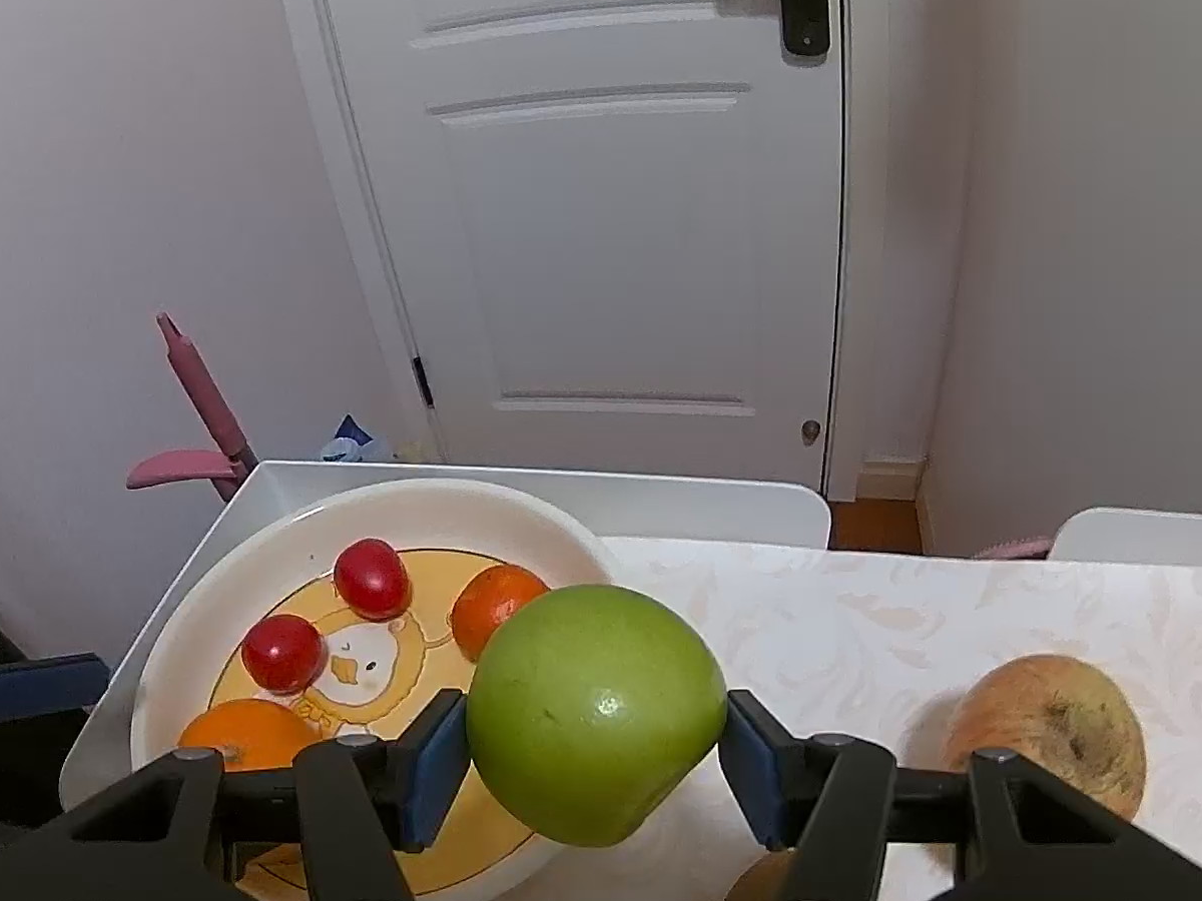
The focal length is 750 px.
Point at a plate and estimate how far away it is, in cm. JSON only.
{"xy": [448, 530], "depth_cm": 32.5}
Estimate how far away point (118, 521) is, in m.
0.762
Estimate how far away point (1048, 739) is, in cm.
17.4
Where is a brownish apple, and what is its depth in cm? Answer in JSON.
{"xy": [1060, 710], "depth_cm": 17.9}
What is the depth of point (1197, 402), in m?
0.377
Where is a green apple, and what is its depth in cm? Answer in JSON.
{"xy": [592, 697], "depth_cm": 11.6}
